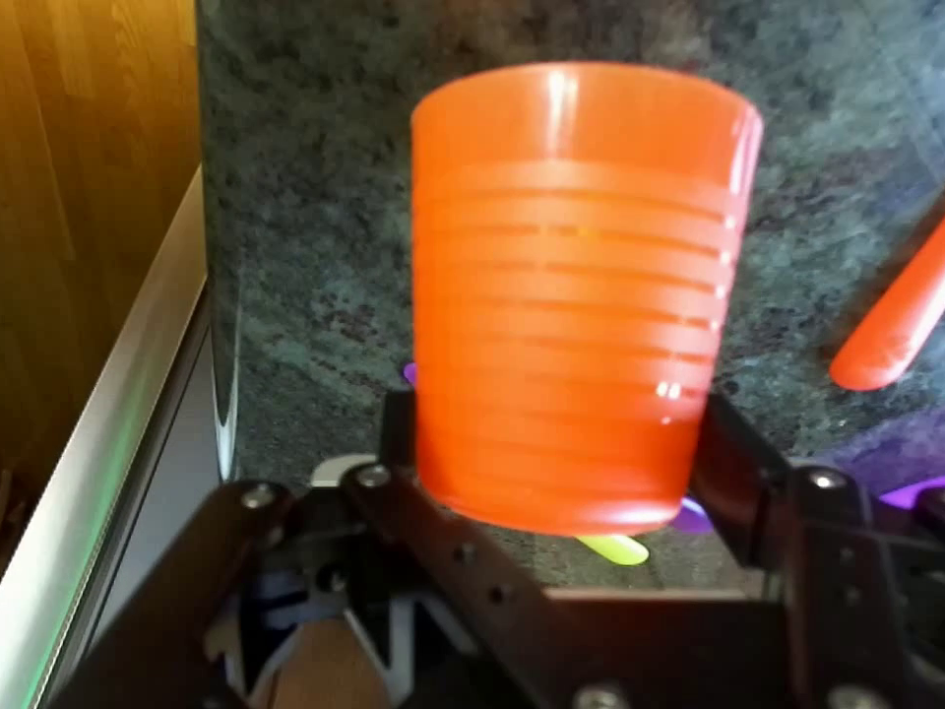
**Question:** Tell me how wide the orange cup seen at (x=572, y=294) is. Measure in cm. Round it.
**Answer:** 6

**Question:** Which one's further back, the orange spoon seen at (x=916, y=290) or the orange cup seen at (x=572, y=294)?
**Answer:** orange spoon

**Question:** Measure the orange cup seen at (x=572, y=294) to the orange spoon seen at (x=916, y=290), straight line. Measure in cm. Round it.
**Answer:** 15

